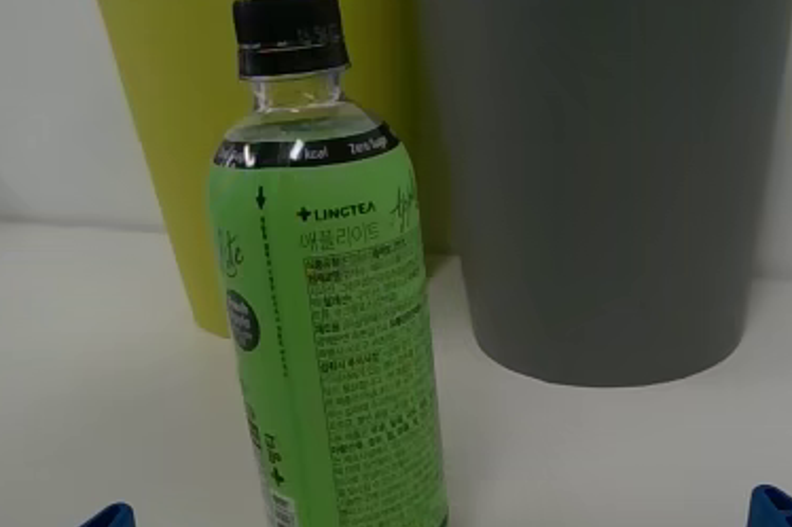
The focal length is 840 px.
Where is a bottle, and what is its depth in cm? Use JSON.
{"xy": [318, 238], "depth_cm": 22.7}
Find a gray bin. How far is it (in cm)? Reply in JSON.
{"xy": [606, 130], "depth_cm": 37.3}
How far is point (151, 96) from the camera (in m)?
0.456
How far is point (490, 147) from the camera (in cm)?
40.0
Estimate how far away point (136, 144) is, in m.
0.728
